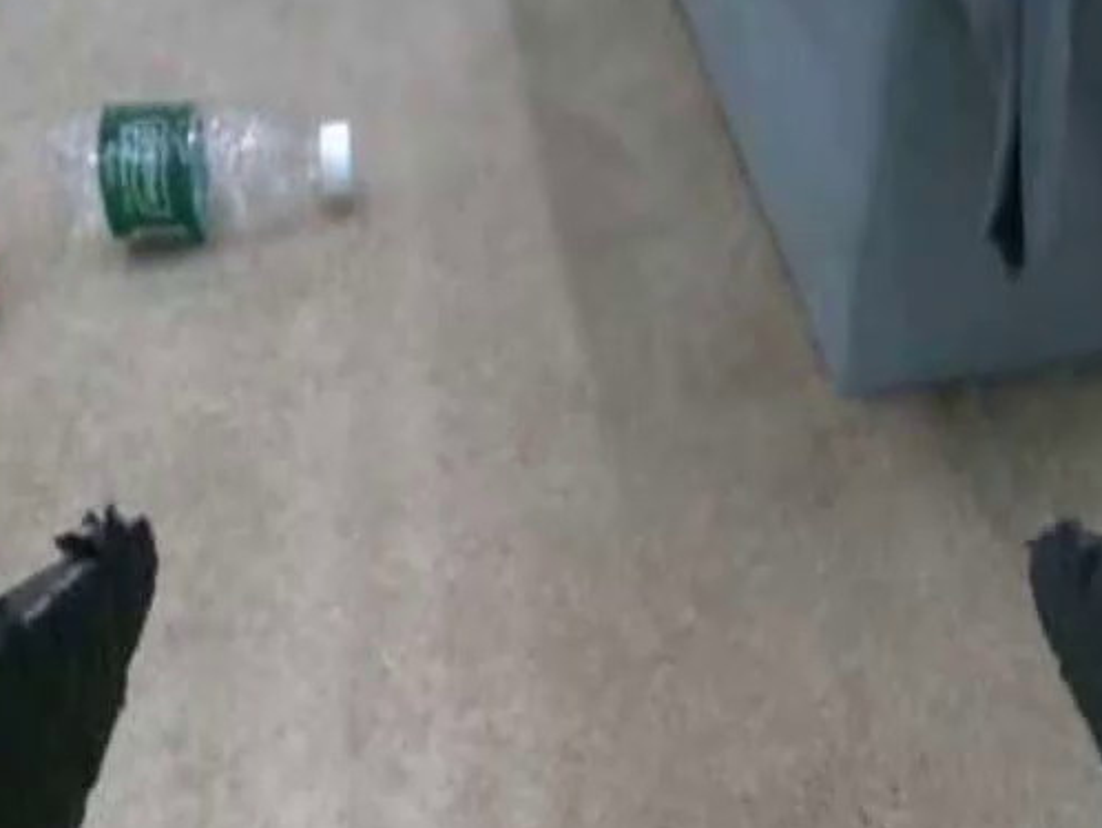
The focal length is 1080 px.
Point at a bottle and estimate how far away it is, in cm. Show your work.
Location: (156, 173)
Endpoints: (63, 173), (355, 173)
Size in pixels = 355 - 63 = 292 px
True size ≈ 17.2 cm
Distance = focal length * true size / size in pixels = 1080 * 17.2 / 292 = 63.6 cm
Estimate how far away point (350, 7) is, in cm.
83.8
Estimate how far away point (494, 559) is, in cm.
50.2
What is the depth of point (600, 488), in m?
0.522
